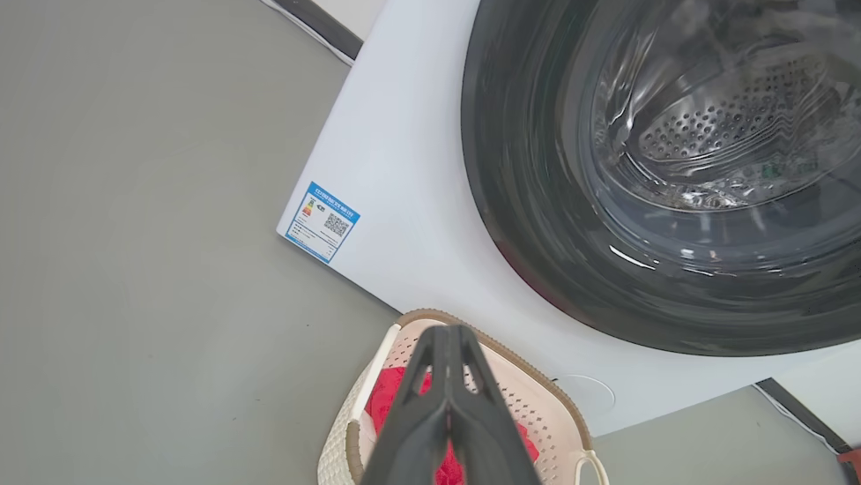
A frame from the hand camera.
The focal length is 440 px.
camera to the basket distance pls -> 57.8 cm
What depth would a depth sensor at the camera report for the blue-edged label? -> 58.6 cm
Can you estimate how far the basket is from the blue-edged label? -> 40.0 cm
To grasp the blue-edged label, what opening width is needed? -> 7.2 cm
